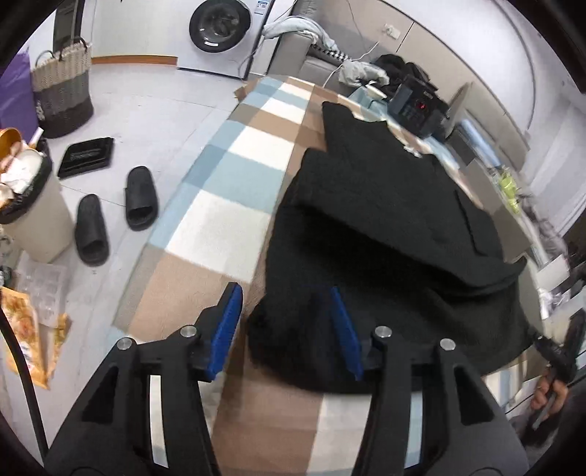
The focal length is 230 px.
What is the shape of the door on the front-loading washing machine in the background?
The door is round.
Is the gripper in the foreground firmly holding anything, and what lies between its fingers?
The gripper's fingers are open and do not appear to be firmly holding anything, although the edge of a black cloth lies between them.
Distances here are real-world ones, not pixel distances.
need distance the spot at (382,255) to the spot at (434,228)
approx. 0.148 metres
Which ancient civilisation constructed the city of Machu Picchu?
The Inca civilisation
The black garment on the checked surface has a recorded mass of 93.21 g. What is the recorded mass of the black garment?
93.21 g
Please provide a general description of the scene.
The view shows an indoor room in which a dark garment is spread over a surface with a checked pattern. Assorted household items lie beyond it, and footwear and containers rest on the pale tiled floor to the left.
